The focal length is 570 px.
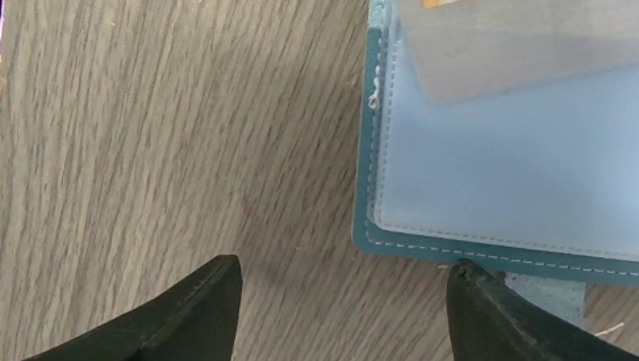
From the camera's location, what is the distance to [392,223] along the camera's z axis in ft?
0.450

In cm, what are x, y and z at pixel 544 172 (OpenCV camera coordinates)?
(5.0, -0.2, 12.5)

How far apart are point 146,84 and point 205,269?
4.7 centimetres

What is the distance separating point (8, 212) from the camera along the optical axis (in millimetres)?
163

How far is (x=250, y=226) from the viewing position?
154 mm

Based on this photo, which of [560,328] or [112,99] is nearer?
[560,328]

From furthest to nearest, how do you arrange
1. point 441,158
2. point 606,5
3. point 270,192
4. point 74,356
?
point 270,192 > point 441,158 > point 606,5 > point 74,356

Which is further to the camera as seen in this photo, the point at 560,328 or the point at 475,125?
the point at 475,125

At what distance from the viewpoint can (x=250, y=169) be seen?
146 mm

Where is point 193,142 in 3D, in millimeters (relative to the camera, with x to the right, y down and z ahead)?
(-31, -9, 145)

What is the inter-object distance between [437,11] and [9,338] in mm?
166

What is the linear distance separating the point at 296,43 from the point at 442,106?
0.036 meters

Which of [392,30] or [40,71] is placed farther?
[40,71]

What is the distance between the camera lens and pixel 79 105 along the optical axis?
0.145 meters

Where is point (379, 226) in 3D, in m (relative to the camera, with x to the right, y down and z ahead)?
(0.015, 0.011, 0.138)

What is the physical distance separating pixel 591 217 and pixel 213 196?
94mm

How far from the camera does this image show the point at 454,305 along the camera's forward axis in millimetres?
136

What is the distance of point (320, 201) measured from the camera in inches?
5.81

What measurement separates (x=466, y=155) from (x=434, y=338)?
0.208 feet

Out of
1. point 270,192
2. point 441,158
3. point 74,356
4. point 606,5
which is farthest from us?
point 270,192

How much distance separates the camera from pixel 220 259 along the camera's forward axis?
0.142 m

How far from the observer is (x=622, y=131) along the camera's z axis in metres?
0.118
